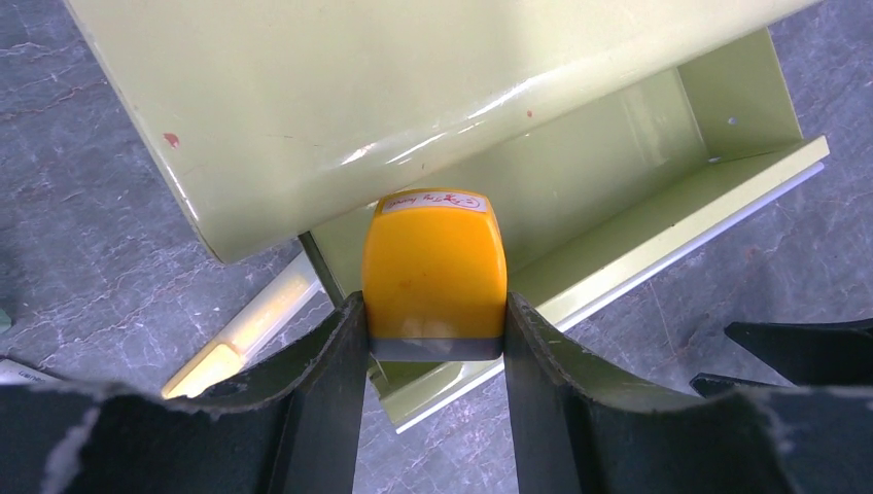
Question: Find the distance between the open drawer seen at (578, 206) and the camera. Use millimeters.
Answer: It's roughly 247 mm from the lens.

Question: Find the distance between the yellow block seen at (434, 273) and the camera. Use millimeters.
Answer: It's roughly 127 mm from the lens.

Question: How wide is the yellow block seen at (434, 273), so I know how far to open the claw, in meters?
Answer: Something like 0.042 m.

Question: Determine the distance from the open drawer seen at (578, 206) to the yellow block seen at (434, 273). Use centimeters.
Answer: The distance is about 14.5 cm.

